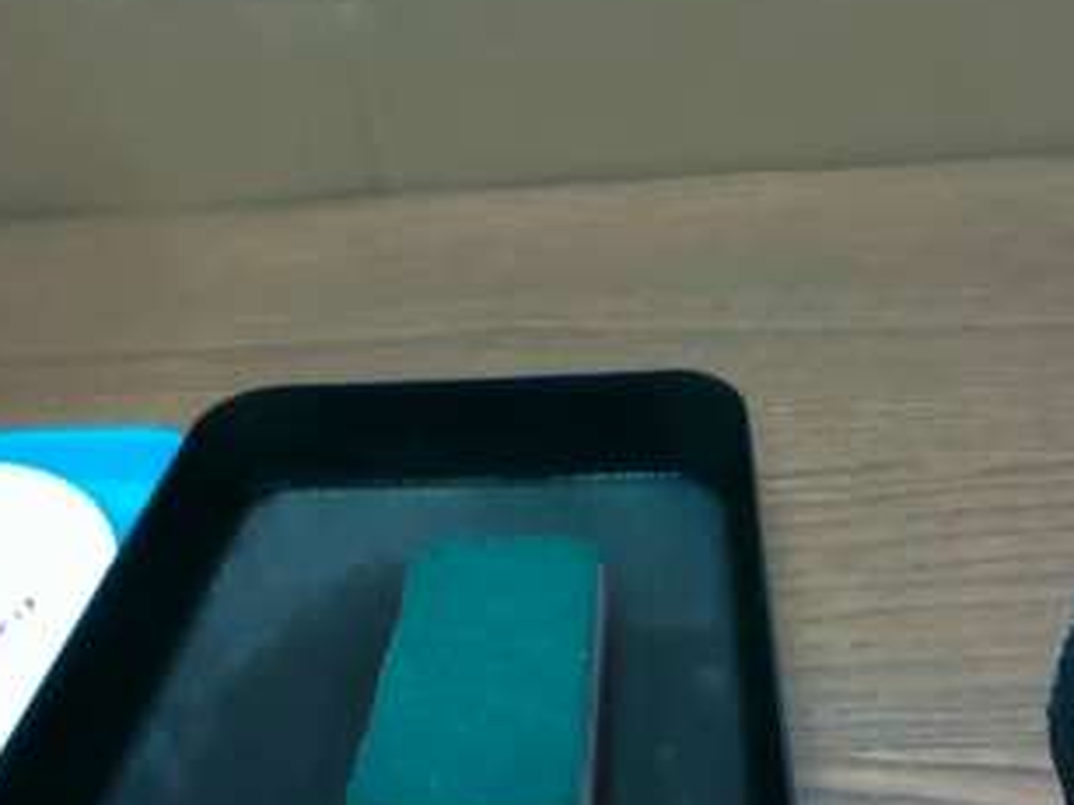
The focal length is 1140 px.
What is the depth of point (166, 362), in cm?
51.7
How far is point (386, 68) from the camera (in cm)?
61.2
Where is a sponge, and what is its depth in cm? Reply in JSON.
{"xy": [470, 771], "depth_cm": 26.2}
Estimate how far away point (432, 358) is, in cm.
49.2
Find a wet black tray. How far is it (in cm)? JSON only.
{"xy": [176, 761], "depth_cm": 31.3}
